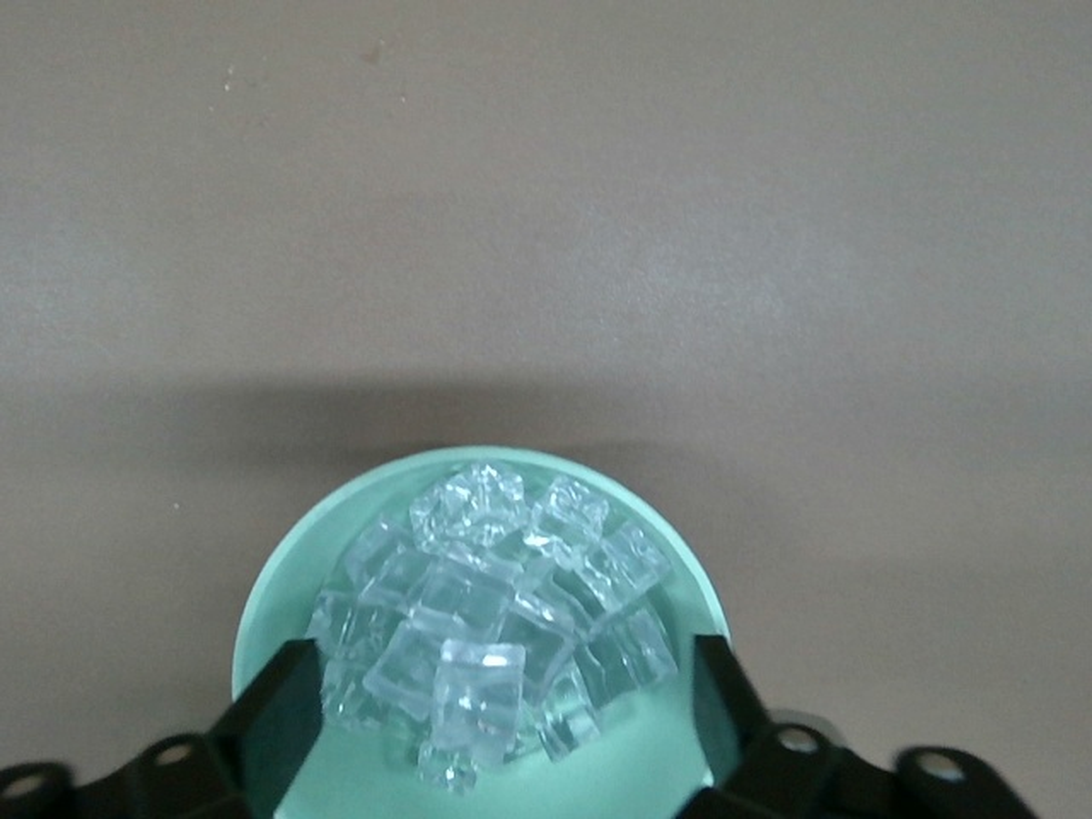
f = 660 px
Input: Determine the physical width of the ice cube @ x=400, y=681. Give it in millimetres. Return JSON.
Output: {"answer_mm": 18}
